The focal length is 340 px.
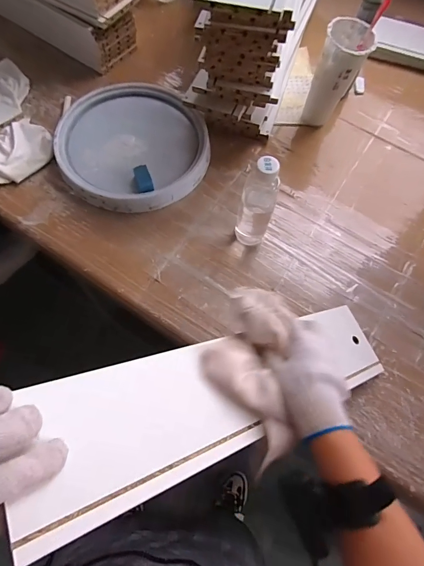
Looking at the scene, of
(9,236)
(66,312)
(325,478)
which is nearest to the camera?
(325,478)

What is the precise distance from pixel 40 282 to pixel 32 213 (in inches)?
30.23

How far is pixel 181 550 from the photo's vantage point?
0.464 m

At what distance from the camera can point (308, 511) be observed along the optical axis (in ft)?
1.140

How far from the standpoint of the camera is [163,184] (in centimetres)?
66.2

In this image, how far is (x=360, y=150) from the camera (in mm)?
757

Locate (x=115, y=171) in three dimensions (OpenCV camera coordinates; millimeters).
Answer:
(-186, -216, 667)

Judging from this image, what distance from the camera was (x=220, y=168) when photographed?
0.706 metres

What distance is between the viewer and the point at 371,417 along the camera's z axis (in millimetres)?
538

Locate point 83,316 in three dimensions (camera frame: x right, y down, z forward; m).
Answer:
(-0.563, 0.148, 1.510)

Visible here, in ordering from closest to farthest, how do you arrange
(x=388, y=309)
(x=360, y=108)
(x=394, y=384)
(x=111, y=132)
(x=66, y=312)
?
1. (x=394, y=384)
2. (x=388, y=309)
3. (x=111, y=132)
4. (x=360, y=108)
5. (x=66, y=312)

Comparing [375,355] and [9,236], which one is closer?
[375,355]

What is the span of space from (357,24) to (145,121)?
17.27 inches

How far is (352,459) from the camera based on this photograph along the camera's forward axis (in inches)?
13.56

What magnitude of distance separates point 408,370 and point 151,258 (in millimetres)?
475

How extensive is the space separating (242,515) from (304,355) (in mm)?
995

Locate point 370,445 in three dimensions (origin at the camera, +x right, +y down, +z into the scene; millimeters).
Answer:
(240, 246, 521)

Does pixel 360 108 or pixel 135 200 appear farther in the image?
pixel 360 108

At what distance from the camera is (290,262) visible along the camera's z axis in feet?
2.076

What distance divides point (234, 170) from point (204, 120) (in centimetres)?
12.6

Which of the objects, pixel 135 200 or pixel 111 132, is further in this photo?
pixel 111 132

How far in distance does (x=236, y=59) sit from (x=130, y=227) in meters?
0.334

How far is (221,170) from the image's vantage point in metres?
0.705
